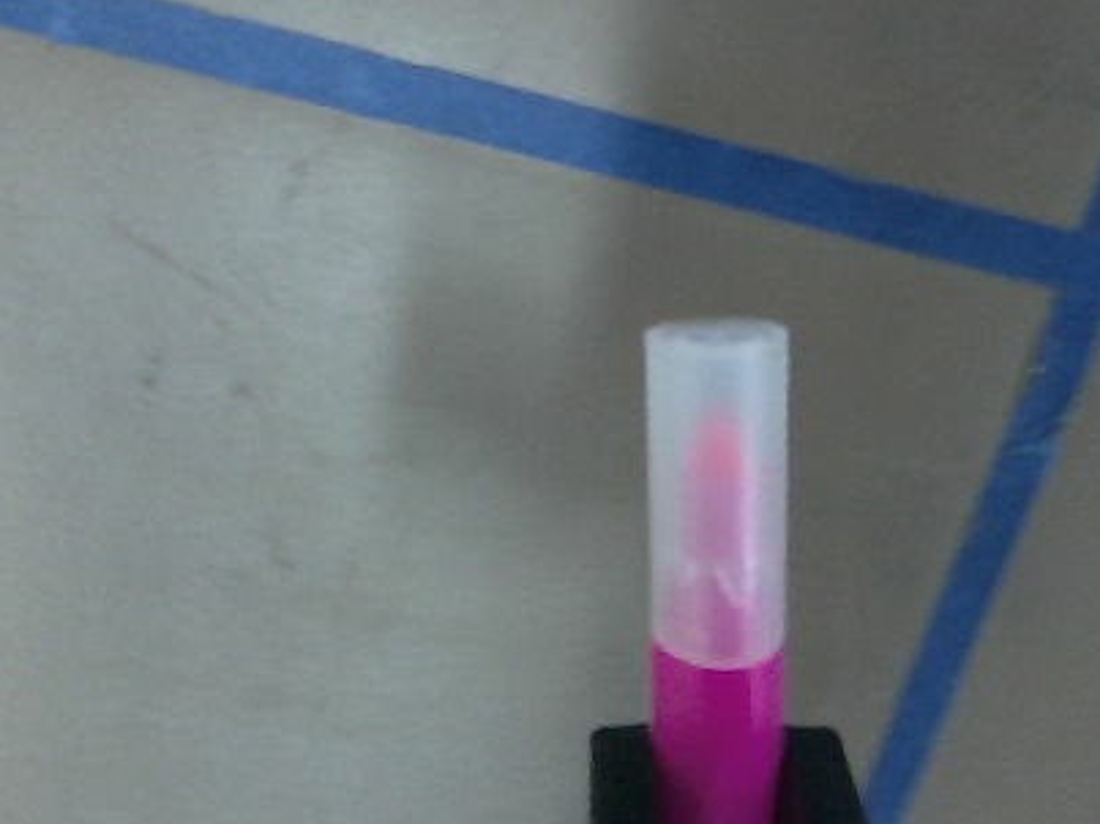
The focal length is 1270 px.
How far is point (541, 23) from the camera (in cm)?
19.7
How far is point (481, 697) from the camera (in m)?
0.229
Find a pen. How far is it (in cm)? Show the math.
Location: (713, 372)
Opposite edges: (653, 660), (782, 660)
Size in the image = 782 - 653 = 129 px
True size ≈ 1.5 cm
Distance from the camera = focal length * true size / size in the image = 1270 * 1.5 / 129 = 14.8 cm
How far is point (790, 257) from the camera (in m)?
0.210
